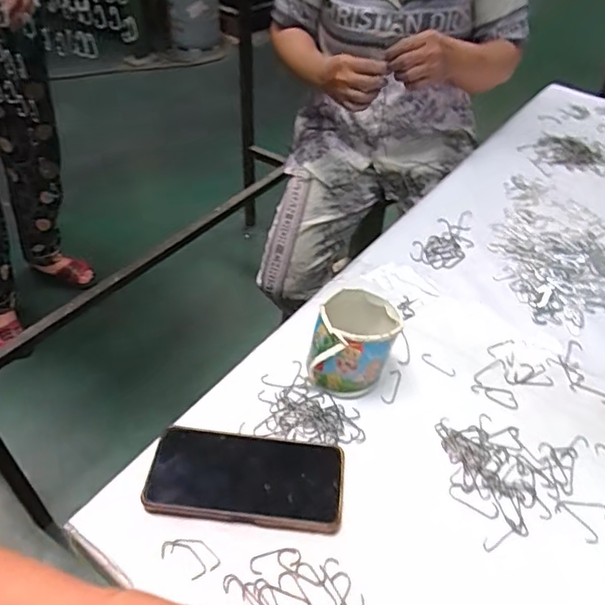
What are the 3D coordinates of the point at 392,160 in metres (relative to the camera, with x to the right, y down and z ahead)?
(0.183, -0.287, 1.083)

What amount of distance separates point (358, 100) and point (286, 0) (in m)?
0.303

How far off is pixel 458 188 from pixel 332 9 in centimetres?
42.6

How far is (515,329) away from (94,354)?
1.388 metres

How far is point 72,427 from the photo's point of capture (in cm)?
157.6

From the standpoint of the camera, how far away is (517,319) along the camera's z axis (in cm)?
64.1

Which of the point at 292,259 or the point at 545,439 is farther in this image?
the point at 292,259

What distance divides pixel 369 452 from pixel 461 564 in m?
0.120

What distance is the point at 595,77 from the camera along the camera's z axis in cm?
159.0

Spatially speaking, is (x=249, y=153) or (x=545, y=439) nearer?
(x=545, y=439)

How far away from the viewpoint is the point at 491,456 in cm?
50.6

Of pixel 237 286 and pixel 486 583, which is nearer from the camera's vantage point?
pixel 486 583

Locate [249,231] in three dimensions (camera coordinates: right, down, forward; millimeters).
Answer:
(-215, -290, 2183)

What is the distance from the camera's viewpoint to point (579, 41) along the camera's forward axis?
149.6 centimetres

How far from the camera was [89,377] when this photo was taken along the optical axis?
1647 mm

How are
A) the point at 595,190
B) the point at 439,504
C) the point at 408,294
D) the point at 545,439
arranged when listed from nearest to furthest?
the point at 439,504
the point at 545,439
the point at 408,294
the point at 595,190

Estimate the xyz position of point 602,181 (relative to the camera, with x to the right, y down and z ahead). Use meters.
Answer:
(0.505, -0.204, 0.899)

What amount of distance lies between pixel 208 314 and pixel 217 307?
4.0 centimetres

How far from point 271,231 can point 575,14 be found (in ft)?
3.452

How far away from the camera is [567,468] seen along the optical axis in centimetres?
50.3

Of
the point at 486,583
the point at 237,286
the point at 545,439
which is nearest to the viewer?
the point at 486,583

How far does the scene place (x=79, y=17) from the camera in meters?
1.011

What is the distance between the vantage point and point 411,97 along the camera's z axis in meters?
1.019
